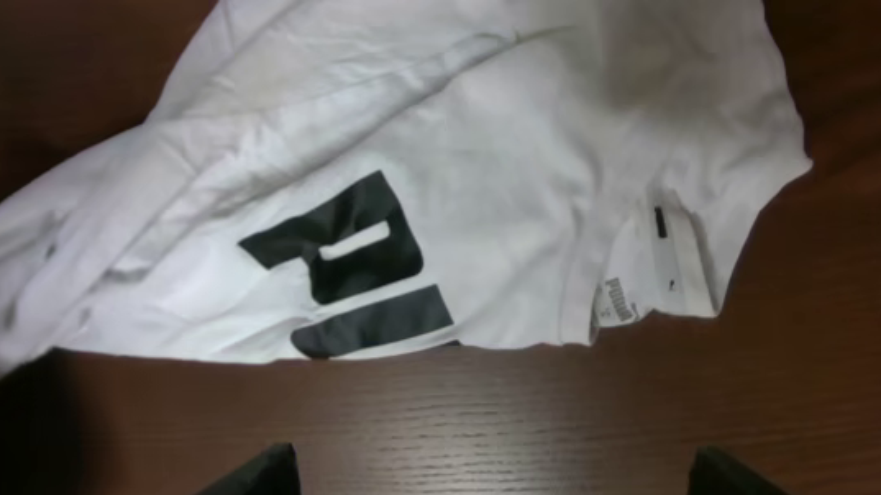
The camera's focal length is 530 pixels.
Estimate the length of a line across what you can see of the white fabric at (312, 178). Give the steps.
True size: about 39.1 cm
Edges: (4, 202), (801, 142)
Size in pixels = sqrt((801 - 4)^2 + (202 - 142)^2) = 799 px
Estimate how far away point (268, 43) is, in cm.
24.4
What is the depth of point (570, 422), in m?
0.271
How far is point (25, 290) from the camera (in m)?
0.272
